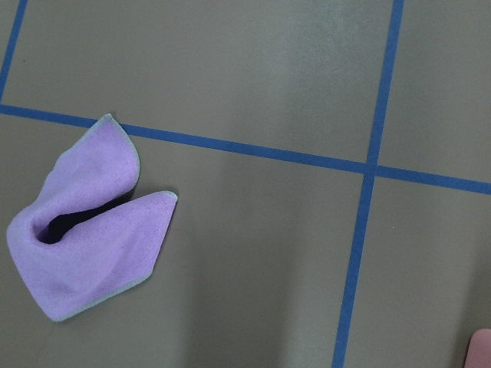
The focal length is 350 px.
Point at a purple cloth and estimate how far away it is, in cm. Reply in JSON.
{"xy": [106, 254], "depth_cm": 30.8}
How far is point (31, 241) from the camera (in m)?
0.26
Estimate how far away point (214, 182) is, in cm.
34.3
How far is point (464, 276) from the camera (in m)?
0.30
